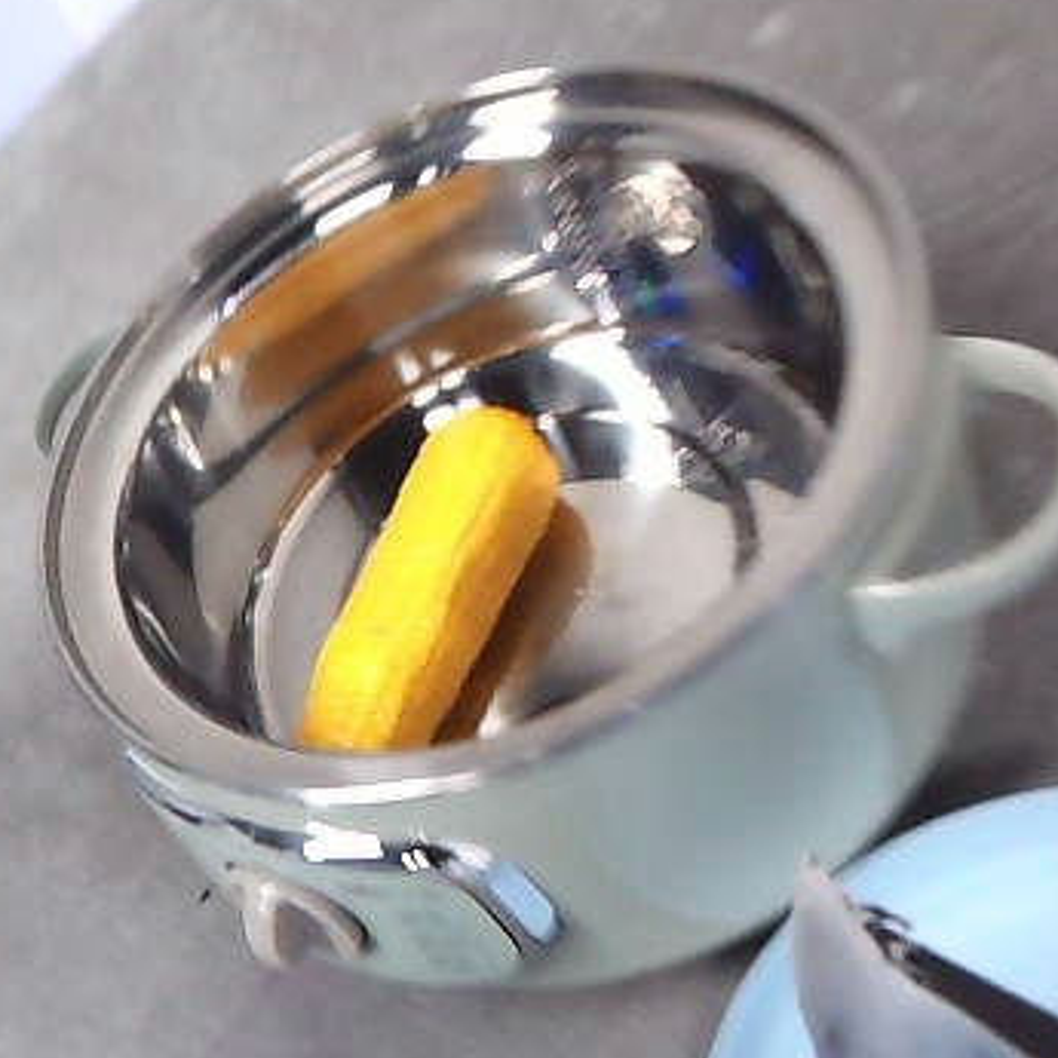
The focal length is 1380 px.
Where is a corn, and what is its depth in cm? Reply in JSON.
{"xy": [476, 495], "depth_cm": 39.2}
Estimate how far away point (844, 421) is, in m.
0.299
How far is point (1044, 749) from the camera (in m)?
0.375
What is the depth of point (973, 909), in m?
0.351
